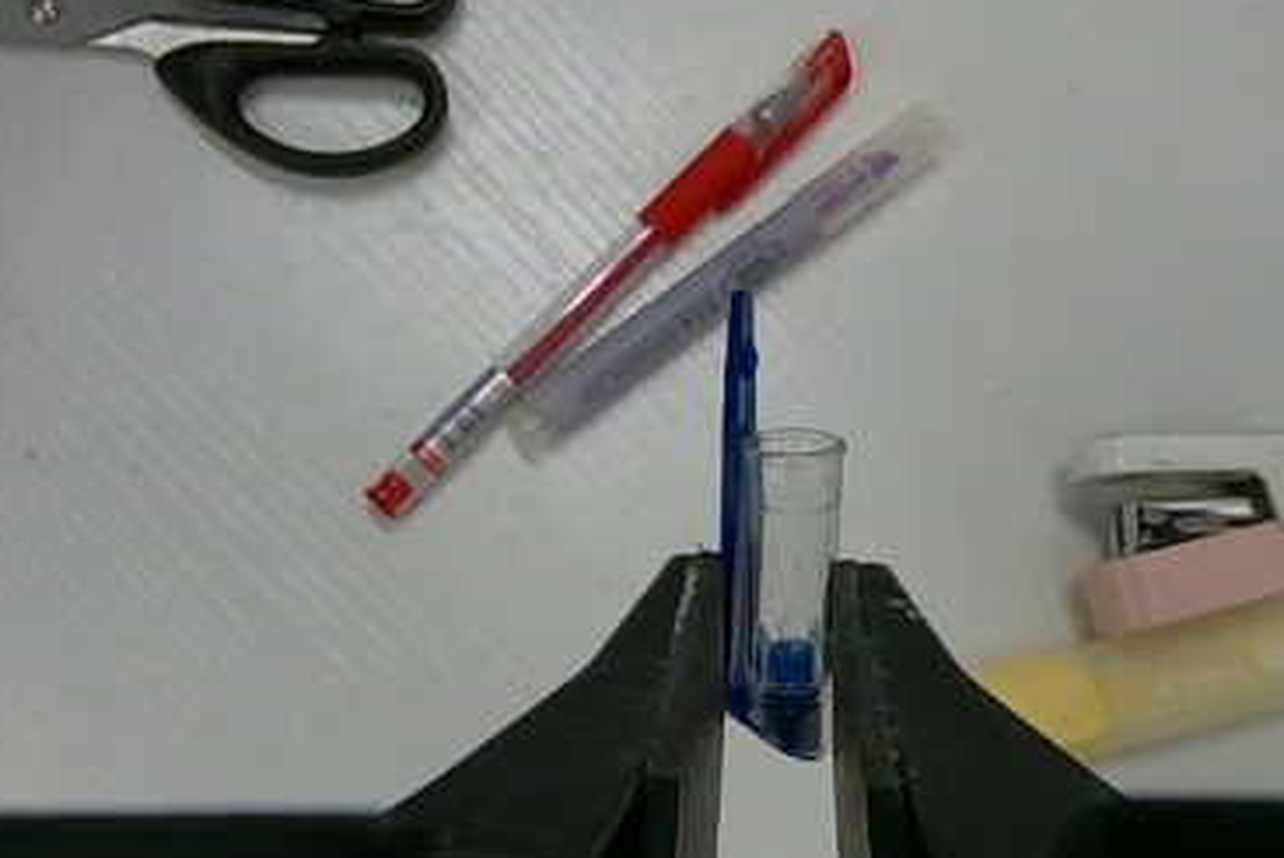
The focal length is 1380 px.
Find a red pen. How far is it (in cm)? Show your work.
Position in the image: (767, 131)
Edge pixels: (380, 517), (848, 49)
Span in pixels = √((848 - 380)² + (517 - 49)²) = 662 px
Physical span ≈ 14.8 cm
Distance from the camera = focal length × physical span / span in pixels = 1380 × 14.8 / 662 = 30.9 cm
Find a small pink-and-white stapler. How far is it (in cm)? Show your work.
Position in the image: (1219, 516)
Edge pixels: (1219, 435), (1239, 605)
Span in pixels = √((1239 - 1219)² + (605 - 435)²) = 171 px
Physical span ≈ 3.6 cm
Distance from the camera = focal length × physical span / span in pixels = 1380 × 3.6 / 171 = 29.1 cm
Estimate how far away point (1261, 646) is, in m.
0.298
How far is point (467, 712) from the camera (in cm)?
28.0
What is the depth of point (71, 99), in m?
0.293
